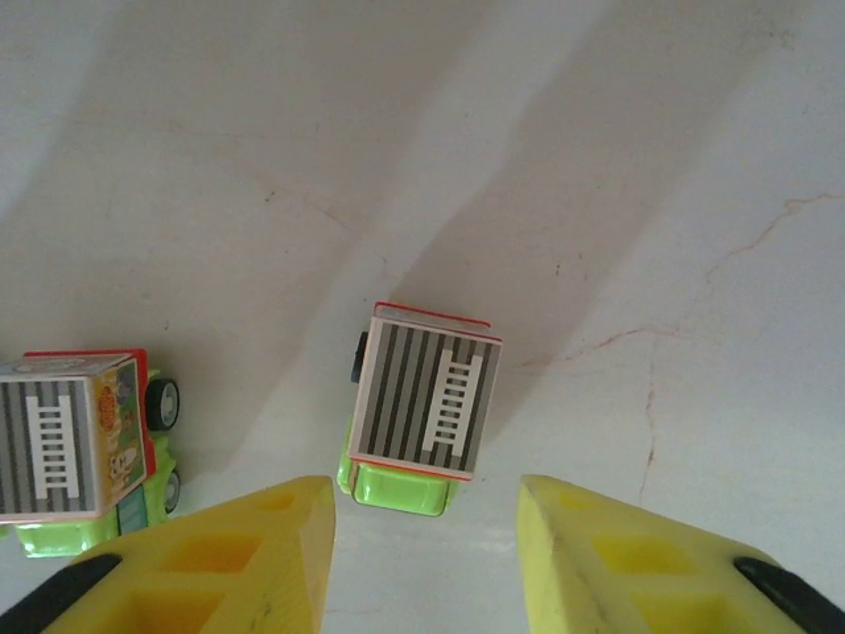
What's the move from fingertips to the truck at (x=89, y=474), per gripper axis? left 6.5 cm, up 0.1 cm and forward 0.5 cm
